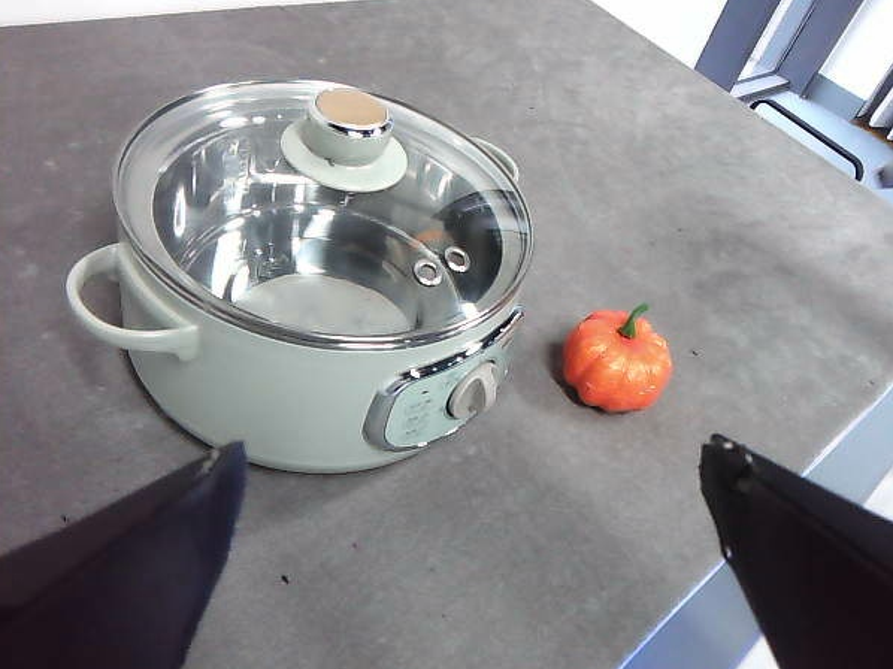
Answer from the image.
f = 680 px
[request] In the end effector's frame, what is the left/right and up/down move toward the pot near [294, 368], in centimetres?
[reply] left by 9.0 cm / down by 6.7 cm
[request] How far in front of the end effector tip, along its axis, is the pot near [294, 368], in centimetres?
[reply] 19.3 cm
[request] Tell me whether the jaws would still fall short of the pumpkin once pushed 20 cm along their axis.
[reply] yes
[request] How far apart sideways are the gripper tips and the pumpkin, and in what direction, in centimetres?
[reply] right by 10.5 cm
